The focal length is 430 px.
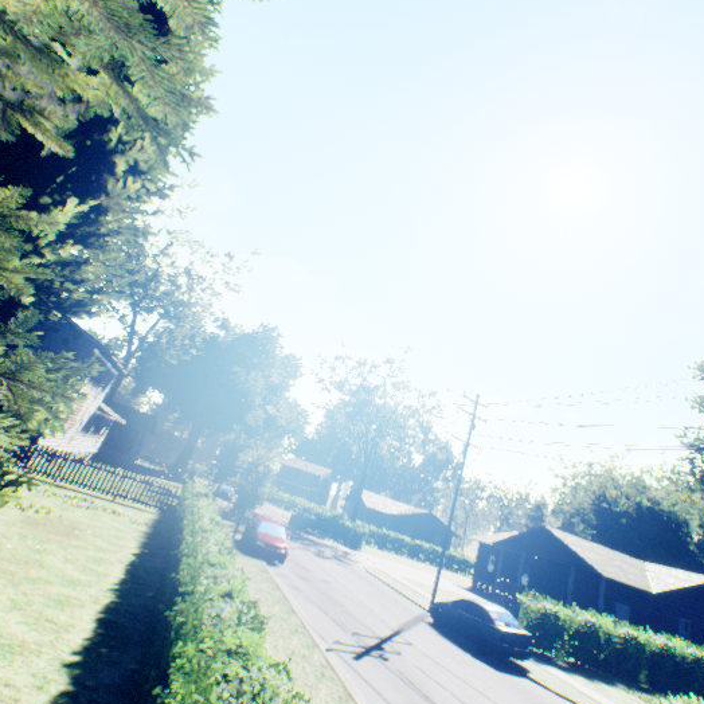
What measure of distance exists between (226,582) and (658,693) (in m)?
24.0

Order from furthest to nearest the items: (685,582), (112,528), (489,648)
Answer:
1. (685,582)
2. (112,528)
3. (489,648)

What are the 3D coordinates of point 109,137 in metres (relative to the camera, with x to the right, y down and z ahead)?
(-6.56, -5.87, 11.91)

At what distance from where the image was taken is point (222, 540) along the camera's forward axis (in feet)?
37.3

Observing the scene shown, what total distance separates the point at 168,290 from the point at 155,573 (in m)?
45.2

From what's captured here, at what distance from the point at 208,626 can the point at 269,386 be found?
76530 mm

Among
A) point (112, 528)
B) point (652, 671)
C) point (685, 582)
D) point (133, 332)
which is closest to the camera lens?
point (112, 528)

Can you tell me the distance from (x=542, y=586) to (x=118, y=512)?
34.0 metres

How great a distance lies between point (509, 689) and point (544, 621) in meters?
9.07

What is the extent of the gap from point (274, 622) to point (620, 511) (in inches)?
2515

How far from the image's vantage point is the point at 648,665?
2254 centimetres

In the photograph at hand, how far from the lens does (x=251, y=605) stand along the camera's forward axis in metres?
6.79

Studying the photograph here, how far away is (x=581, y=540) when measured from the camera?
32417mm

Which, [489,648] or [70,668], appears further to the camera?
[489,648]

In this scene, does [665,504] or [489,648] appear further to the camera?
[665,504]

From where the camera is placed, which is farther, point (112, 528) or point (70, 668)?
point (112, 528)

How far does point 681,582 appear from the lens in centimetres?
2914

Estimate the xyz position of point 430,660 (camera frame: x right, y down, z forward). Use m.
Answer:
(2.56, 9.78, 13.99)

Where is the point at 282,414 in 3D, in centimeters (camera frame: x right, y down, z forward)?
(-1143, 1039, 7419)

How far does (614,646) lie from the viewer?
22124 millimetres

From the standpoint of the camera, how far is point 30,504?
17.8 meters

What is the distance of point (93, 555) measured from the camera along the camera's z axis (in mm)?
13729

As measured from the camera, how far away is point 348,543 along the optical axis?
46889 millimetres
